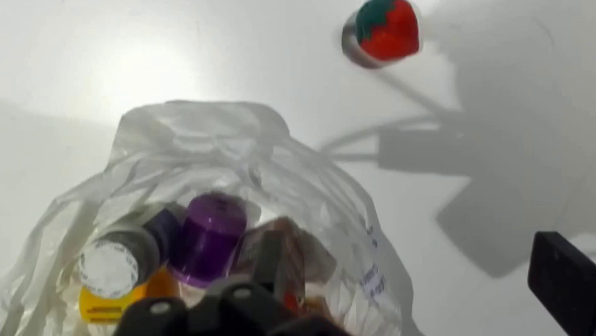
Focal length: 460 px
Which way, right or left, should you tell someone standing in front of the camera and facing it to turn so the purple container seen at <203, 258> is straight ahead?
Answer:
right
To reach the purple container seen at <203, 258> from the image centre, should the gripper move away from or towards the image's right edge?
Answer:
away from
